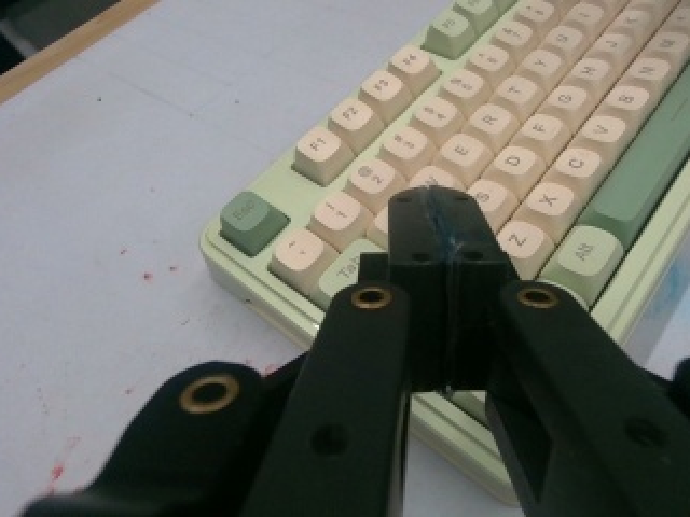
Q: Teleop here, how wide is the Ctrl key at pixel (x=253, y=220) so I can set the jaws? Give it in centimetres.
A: 1.9
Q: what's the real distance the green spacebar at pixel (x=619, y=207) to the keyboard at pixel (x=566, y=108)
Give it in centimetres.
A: 4.8
